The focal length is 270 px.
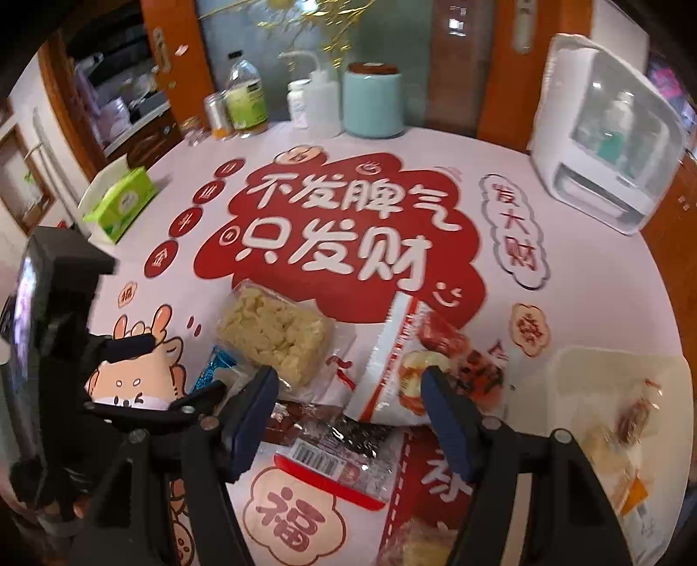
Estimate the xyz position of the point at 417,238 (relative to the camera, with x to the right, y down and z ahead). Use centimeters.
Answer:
(7.2, -6.6, 27.2)

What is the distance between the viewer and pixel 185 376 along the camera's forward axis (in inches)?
7.98

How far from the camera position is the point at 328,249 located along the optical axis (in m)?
0.269

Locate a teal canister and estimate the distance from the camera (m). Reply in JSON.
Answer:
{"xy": [373, 100], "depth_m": 0.334}

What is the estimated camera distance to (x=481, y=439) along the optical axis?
0.065m

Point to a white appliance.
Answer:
[610, 148]

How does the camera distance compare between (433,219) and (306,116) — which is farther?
(306,116)

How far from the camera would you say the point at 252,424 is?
79 mm

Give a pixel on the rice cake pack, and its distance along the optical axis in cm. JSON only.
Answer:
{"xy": [275, 335], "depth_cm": 19.1}

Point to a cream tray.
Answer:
(610,375)

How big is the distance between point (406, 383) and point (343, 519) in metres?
0.115

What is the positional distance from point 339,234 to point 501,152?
1.248 feet

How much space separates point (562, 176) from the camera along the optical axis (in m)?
0.279

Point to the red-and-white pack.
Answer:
(418, 370)

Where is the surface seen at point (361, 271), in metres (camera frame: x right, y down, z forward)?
(0.012, -0.027, 0.253)

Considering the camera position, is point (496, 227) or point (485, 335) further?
point (496, 227)

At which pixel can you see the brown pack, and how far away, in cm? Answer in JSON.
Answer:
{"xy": [331, 431], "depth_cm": 17.1}

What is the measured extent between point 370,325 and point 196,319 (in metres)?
0.170

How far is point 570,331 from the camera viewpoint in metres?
0.206

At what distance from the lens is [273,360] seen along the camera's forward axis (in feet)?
0.592

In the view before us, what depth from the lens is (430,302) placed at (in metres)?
0.232

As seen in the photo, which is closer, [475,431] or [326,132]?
[475,431]

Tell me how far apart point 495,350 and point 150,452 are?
0.792 ft
